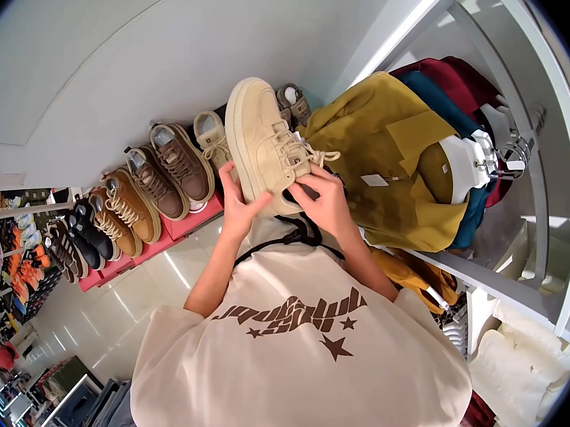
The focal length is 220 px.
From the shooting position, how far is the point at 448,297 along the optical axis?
0.75 m

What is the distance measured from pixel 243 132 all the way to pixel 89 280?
91.5cm

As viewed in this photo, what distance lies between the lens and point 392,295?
16.44 inches

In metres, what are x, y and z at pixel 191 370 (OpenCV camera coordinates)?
(-0.108, 0.185, 0.192)

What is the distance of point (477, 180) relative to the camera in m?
0.25

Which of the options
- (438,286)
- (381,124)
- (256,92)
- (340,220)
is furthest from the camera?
(438,286)

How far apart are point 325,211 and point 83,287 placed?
3.466ft

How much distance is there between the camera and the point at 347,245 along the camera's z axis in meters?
0.40

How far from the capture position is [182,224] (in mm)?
642

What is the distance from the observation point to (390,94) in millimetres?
310

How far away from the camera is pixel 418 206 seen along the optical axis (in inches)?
15.59

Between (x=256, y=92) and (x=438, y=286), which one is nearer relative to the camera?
(x=256, y=92)

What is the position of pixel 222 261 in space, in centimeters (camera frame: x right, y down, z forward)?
(-12.5, 9.6, 42.3)

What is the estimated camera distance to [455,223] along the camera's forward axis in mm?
352

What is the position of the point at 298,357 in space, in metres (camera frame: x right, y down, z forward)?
(0.017, 0.157, 0.202)

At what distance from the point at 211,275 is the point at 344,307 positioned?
0.26 m

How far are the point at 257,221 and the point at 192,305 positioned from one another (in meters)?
0.28

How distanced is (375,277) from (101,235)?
844 millimetres

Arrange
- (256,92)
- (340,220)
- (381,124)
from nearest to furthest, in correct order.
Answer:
(256,92)
(340,220)
(381,124)

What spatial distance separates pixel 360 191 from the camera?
2.651 feet

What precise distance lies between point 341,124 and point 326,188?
246 mm
